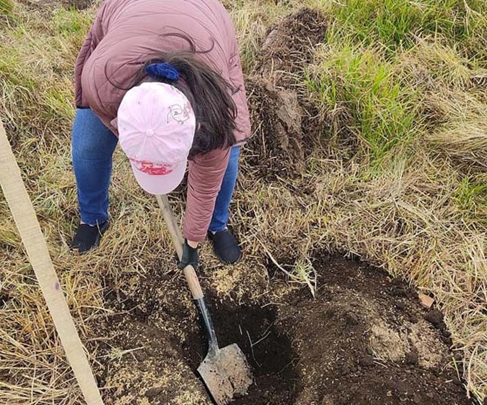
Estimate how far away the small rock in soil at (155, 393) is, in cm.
172.5
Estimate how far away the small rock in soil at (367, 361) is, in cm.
181.2
